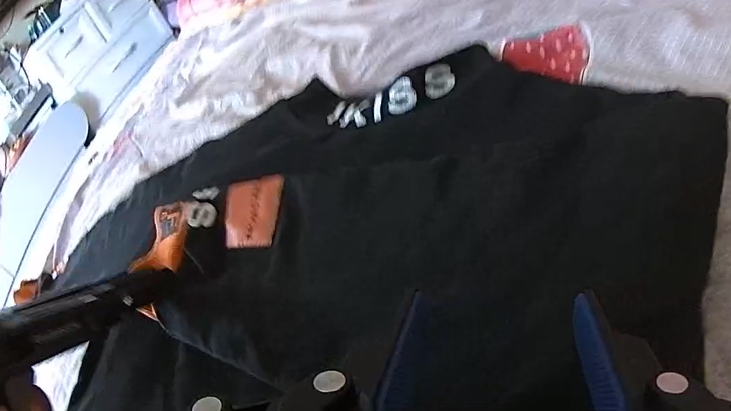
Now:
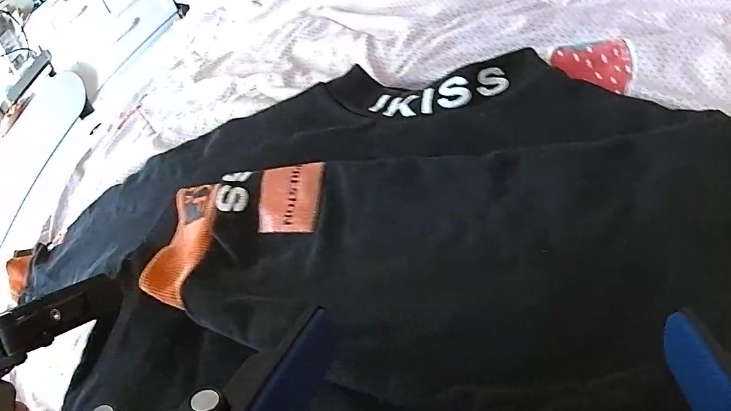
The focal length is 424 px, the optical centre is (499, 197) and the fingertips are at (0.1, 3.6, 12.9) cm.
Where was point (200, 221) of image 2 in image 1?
[173, 236]
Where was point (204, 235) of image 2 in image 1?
[177, 250]
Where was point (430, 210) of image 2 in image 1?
[378, 218]
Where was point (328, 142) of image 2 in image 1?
[288, 156]
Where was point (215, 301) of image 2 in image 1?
[185, 315]
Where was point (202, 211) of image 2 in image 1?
[174, 227]
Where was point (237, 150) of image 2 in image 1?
[210, 169]
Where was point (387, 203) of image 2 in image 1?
[338, 213]
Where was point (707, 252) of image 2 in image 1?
[655, 248]
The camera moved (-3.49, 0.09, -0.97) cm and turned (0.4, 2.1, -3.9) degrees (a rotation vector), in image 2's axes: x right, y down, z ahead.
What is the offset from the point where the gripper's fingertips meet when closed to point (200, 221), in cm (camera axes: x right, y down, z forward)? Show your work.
Match in image 1: (173, 236)
Lens distortion: too large to triangulate
Depth ≈ 22.4 cm
Right of the camera ≈ -19.3 cm
Down from the camera ≈ 1.5 cm
Offset = (right, down, depth) − fingertips = (-19.3, 1.5, 22.4) − (0.1, 3.6, 12.9) = (-19.4, -2.1, 9.5) cm
Between the fingers? no
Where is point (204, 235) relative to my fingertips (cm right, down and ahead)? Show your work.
Match in image 1: (177, 250)
Lens distortion: too large to triangulate
Depth ≈ 21.8 cm
Right of the camera ≈ -18.5 cm
Down from the camera ≈ 2.4 cm
Offset = (right, down, depth) − fingertips = (-18.5, 2.4, 21.8) − (0.1, 3.6, 12.9) = (-18.6, -1.2, 8.9) cm
Between the fingers? no
